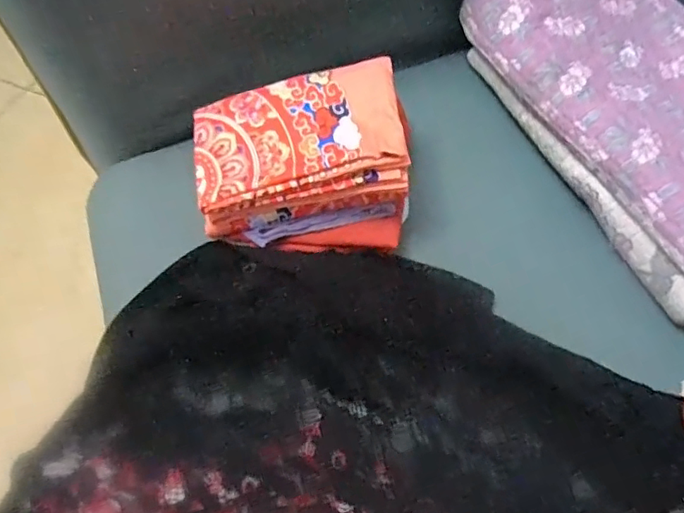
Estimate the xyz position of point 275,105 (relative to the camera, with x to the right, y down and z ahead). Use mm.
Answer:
(-64, -145, 530)

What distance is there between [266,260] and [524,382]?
26.7 centimetres

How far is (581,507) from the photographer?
453mm

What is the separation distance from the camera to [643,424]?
0.472m

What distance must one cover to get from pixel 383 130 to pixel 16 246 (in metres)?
0.925

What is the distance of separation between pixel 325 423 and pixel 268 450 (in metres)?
0.054

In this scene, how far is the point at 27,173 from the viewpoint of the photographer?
113.8 centimetres

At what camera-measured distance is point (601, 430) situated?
47.6 cm

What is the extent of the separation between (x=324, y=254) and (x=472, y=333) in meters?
0.162

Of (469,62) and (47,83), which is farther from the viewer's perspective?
(469,62)

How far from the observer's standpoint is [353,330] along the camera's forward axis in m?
0.527

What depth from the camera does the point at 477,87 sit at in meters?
0.649

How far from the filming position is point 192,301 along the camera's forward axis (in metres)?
0.528

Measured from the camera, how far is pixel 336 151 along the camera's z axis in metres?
0.497

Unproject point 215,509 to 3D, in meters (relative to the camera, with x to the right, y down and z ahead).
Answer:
(-0.084, 0.167, 0.366)

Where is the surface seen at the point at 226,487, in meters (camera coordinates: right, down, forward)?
(-0.080, 0.160, 0.383)

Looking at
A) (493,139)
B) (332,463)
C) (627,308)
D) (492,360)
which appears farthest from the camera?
(493,139)

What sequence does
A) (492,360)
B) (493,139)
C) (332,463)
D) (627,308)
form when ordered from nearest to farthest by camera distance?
(332,463)
(492,360)
(627,308)
(493,139)

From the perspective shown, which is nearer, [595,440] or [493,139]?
[595,440]

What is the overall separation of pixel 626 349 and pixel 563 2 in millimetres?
372

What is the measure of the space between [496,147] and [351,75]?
8.27 inches

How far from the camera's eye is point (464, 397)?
1.628 feet
